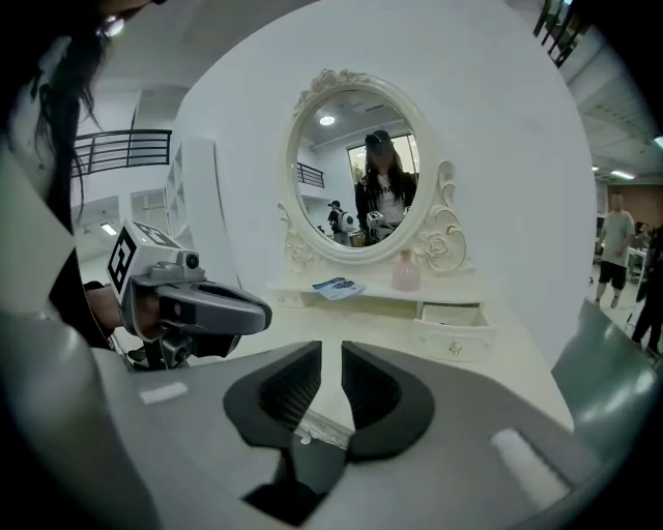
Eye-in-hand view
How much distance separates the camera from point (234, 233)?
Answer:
approximately 96.7 centimetres
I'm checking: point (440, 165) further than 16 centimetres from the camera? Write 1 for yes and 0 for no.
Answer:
1
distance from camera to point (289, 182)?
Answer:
approximately 56.8 centimetres
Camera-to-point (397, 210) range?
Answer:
approximately 43.5 centimetres
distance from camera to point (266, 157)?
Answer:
approximately 63.2 centimetres
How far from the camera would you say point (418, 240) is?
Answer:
approximately 41.2 centimetres
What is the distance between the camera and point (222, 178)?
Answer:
approximately 89.9 centimetres
